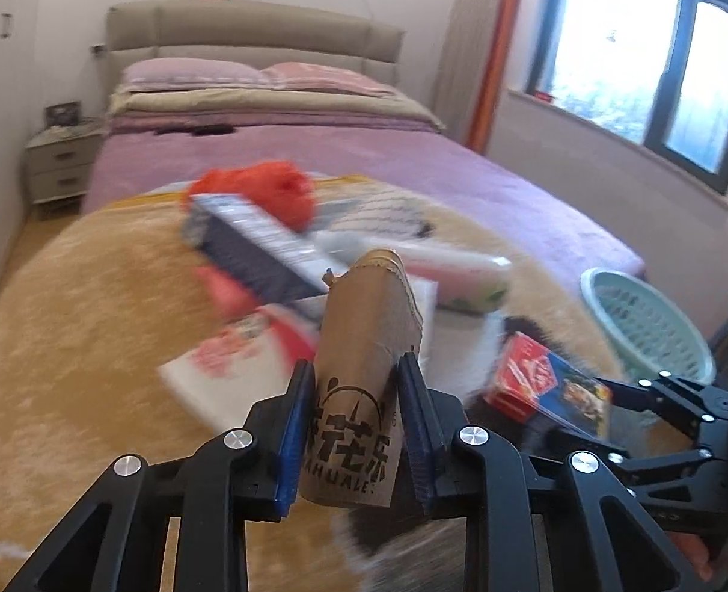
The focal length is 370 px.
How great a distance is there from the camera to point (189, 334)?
0.773 ft

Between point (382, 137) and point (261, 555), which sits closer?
point (261, 555)

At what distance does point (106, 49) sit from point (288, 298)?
7.161 feet

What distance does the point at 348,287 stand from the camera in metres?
0.128

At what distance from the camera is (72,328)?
0.675 feet

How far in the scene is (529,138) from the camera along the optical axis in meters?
2.073

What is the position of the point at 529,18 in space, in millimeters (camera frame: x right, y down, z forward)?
(1116, -1821, 1761)

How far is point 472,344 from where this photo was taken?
288mm

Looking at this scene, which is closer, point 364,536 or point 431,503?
point 431,503

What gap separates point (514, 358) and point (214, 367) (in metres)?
0.176

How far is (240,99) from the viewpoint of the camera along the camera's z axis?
52.12 inches

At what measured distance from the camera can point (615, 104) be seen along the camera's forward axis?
1.597m

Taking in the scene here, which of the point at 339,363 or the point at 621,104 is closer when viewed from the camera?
the point at 339,363

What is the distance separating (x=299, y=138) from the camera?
1.338 m

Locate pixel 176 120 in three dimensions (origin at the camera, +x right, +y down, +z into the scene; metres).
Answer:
(-0.740, -0.684, 1.203)

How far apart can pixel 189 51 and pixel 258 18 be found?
43.3cm

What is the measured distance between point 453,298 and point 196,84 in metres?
1.544
